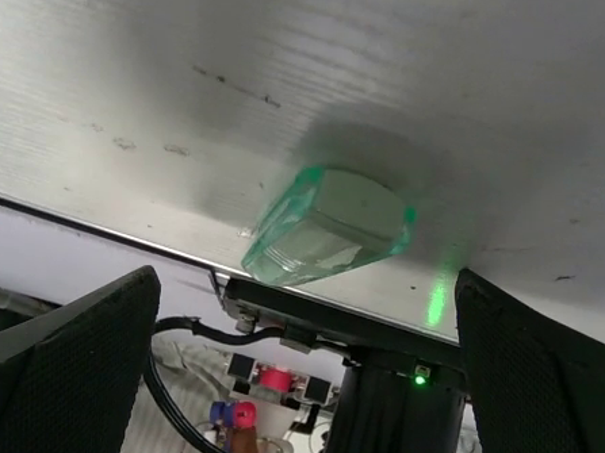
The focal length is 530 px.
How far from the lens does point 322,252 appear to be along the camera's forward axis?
0.119 meters

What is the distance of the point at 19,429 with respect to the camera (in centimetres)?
8.5

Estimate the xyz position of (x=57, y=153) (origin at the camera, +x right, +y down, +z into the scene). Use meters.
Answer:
(-0.071, -0.021, 0.156)

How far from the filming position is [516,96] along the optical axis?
0.241 feet

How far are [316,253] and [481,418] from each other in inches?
2.14

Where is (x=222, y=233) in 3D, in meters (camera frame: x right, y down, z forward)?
(-0.027, 0.002, 0.185)

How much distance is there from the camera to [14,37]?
101 millimetres

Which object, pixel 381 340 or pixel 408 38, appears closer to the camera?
pixel 408 38

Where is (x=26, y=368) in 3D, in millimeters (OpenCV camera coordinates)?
(-44, 23, 86)

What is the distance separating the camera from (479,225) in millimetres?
116

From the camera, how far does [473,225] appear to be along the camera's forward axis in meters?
0.117

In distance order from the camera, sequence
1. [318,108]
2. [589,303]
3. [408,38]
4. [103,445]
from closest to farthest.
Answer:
1. [408,38]
2. [318,108]
3. [103,445]
4. [589,303]

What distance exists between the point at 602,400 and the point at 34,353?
0.283 ft

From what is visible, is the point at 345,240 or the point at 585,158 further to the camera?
the point at 345,240

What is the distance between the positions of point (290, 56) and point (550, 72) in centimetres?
3.7

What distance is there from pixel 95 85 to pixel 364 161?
2.25 inches

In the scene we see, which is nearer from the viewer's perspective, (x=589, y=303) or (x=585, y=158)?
(x=585, y=158)

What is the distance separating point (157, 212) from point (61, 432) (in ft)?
0.317

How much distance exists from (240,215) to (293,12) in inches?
3.68

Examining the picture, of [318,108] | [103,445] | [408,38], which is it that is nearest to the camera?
[408,38]

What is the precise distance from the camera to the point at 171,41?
0.087 metres

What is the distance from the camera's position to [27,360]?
8.7cm

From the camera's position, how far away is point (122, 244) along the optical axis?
0.781 feet
